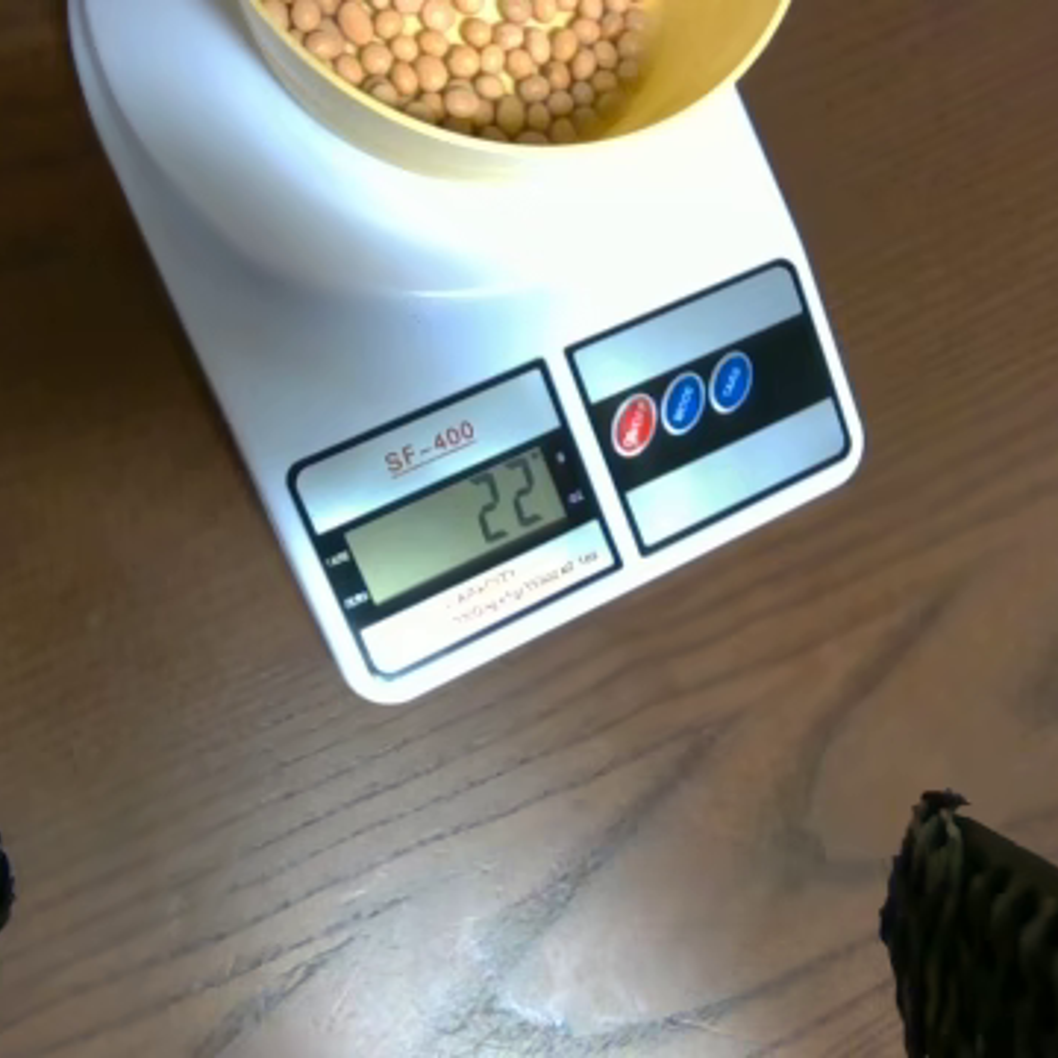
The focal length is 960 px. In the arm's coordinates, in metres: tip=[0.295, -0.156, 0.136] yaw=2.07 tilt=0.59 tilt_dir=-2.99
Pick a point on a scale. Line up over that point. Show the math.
Scale: at (524, 362)
Going straight down, the gripper lands at: (323, 717)
Gap right in the image ~ 0.044 m
Gap up in the image ~ 0.085 m
Image right, in the arm's axes = (cos(yaw), sin(yaw)) = (cos(2.07), sin(2.07)) = (-0.479, 0.878)
Image up, in the arm's axes = (-sin(yaw), cos(yaw)) = (-0.878, -0.479)
Move = gap right * image right + gap up * image up = 0.044 * (-0.479, 0.878) + 0.085 * (-0.878, -0.479) = (-0.096, -0.002) m
Target = tip + move = (0.295, -0.156) + (-0.096, -0.002) = (0.199, -0.158) m
Length of the move = sqrt((-0.096)**2 + (-0.002)**2) = 0.096 m
Lined up already (within 0.02 m)? 0.096 >= 0.02, so no
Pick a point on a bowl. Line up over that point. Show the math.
Bowl: at (700, 72)
Going straight down, the gripper lands at: (323, 717)
Gap right in the image ~ 0.061 m
Gap up in the image ~ 0.129 m
Image right, in the arm's axes = (cos(yaw), sin(yaw)) = (cos(2.07), sin(2.07)) = (-0.479, 0.878)
Image up, in the arm's axes = (-sin(yaw), cos(yaw)) = (-0.878, -0.479)
Move = gap right * image right + gap up * image up = 0.061 * (-0.479, 0.878) + 0.129 * (-0.878, -0.479) = (-0.142, -0.008) m
Target = tip + move = (0.295, -0.156) + (-0.142, -0.008) = (0.153, -0.164) m
Length of the move = sqrt((-0.142)**2 + (-0.008)**2) = 0.142 m
Lined up already (within 0.02 m)? 0.142 >= 0.02, so no
